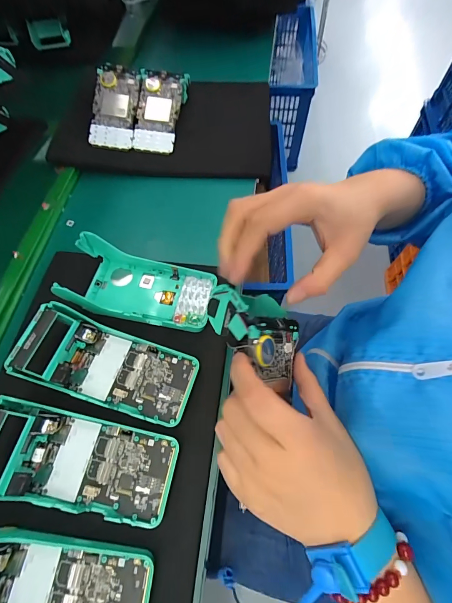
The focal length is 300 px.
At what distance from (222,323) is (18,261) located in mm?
307

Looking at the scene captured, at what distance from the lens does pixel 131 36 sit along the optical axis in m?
0.764

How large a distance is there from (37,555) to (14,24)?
81.3 centimetres

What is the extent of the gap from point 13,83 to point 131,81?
171 mm

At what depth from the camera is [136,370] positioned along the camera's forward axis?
0.320 m

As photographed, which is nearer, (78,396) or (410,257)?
(78,396)

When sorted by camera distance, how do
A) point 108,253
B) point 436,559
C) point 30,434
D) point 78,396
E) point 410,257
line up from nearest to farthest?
point 436,559 → point 30,434 → point 78,396 → point 108,253 → point 410,257

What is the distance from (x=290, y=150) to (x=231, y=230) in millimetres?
1413

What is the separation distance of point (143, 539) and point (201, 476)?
0.220ft

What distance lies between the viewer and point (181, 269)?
1.210 feet

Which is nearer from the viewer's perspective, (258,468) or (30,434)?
(258,468)

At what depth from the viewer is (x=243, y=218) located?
0.765 ft

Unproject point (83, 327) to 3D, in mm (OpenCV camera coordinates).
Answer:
(-151, 28, 318)

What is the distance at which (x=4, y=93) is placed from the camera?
0.459 meters

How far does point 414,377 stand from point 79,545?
0.299 meters

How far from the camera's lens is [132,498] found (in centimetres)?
26.9

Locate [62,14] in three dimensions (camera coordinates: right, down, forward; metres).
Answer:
(-0.300, -0.524, 0.552)

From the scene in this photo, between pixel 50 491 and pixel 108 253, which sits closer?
pixel 50 491

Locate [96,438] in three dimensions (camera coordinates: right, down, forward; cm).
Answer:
(-12.8, 13.4, 29.3)

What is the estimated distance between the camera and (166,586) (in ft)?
0.803

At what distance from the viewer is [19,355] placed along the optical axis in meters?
0.273

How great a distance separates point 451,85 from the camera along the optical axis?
0.957 meters

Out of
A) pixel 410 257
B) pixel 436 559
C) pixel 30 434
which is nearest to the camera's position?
pixel 436 559
